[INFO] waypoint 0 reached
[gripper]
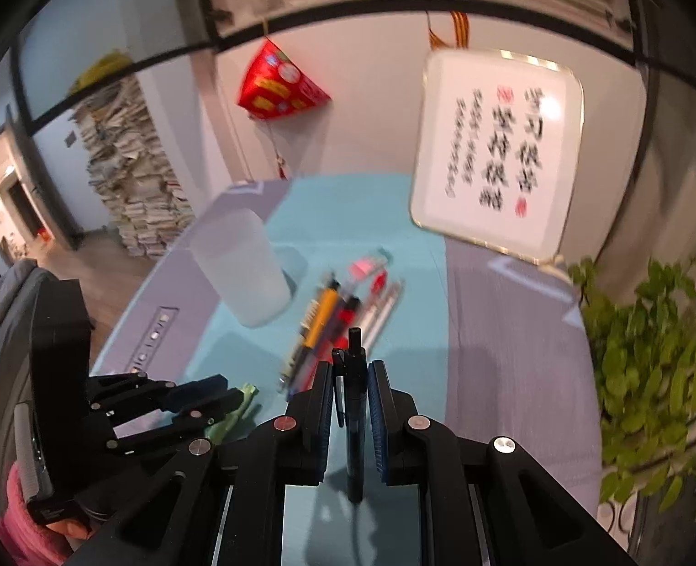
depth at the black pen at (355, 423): 119mm
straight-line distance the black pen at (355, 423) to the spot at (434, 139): 307mm
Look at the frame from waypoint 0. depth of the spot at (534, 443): 155mm
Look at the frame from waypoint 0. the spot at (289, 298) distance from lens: 289mm
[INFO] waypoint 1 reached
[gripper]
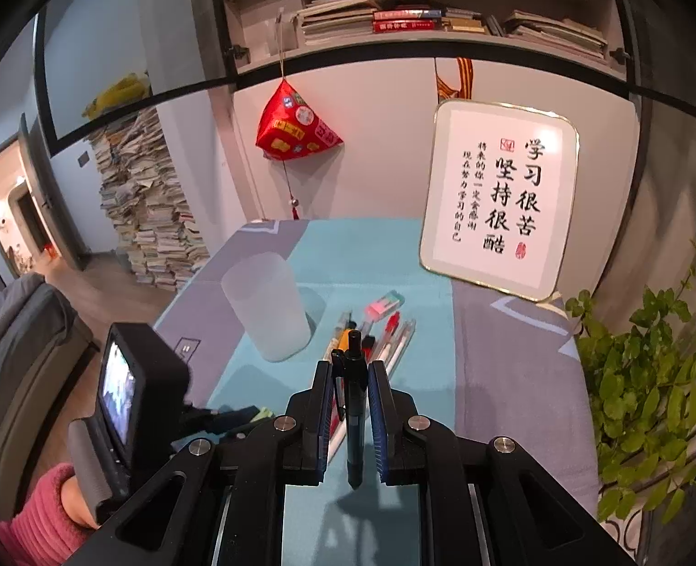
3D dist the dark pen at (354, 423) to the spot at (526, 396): 197mm
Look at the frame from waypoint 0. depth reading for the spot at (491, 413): 182mm
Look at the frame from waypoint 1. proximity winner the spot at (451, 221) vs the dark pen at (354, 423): the dark pen at (354, 423)
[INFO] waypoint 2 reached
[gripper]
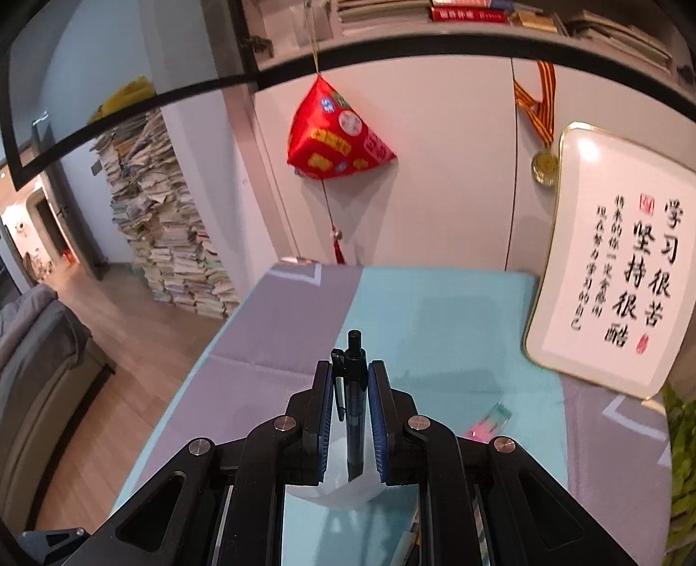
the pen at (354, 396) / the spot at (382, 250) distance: 552mm
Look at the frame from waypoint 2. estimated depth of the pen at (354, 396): 113mm
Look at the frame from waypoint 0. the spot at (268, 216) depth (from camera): 416mm
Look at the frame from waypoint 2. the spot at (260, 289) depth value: 425mm
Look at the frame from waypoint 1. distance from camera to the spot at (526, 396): 214mm
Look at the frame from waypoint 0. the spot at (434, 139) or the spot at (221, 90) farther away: the spot at (221, 90)
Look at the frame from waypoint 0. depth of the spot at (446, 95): 261mm
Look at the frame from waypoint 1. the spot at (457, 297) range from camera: 328mm
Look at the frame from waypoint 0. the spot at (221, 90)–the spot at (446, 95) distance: 605mm
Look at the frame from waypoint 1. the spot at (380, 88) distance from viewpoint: 506mm
